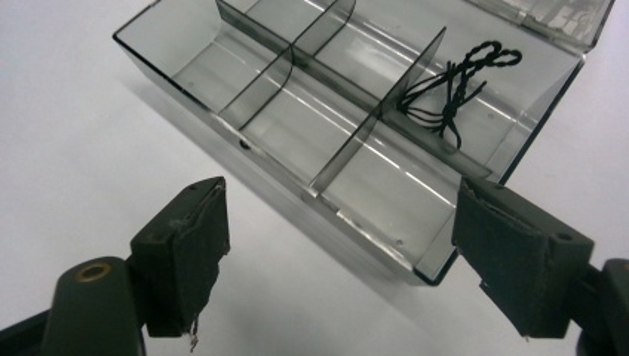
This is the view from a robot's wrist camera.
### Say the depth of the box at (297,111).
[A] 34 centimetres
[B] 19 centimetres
[B] 19 centimetres

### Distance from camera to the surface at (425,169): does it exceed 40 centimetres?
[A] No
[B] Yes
[A] No

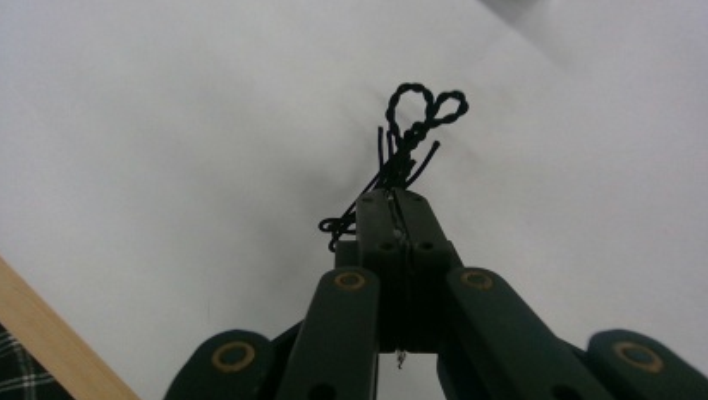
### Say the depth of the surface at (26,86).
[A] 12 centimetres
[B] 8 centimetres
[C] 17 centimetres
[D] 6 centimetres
[C] 17 centimetres

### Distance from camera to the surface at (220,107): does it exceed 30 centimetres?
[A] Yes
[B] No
[B] No

